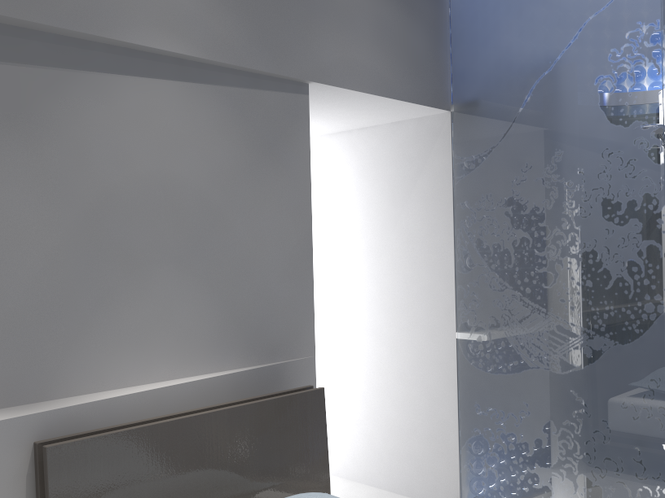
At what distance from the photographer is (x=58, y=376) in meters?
2.17

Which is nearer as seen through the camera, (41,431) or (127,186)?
(41,431)

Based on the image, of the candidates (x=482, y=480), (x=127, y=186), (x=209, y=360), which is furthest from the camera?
(x=482, y=480)

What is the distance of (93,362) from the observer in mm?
2250

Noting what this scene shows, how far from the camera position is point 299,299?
2.86m

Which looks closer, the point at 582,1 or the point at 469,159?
the point at 582,1

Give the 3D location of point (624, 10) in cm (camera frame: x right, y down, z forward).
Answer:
(119, -97, 294)

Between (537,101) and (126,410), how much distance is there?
218 centimetres

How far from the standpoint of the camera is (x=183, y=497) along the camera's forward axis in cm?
220

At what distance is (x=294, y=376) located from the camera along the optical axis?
9.23 ft

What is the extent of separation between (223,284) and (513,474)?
171 centimetres

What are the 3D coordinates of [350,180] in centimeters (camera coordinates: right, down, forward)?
(10, -39, 409)

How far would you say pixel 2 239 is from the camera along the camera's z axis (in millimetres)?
2068

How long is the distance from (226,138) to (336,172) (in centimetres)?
160

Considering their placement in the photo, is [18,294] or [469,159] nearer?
[18,294]

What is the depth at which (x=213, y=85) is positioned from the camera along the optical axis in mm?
2587

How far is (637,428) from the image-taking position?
293cm

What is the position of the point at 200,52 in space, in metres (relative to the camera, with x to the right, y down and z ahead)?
(-0.46, -0.68, 2.49)

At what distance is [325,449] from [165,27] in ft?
5.16

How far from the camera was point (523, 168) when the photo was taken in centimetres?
328

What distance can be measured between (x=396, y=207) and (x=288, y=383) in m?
1.40

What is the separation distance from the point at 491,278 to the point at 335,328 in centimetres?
112

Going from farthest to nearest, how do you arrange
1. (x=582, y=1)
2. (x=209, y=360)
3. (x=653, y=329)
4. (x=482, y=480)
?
(x=482, y=480)
(x=582, y=1)
(x=653, y=329)
(x=209, y=360)
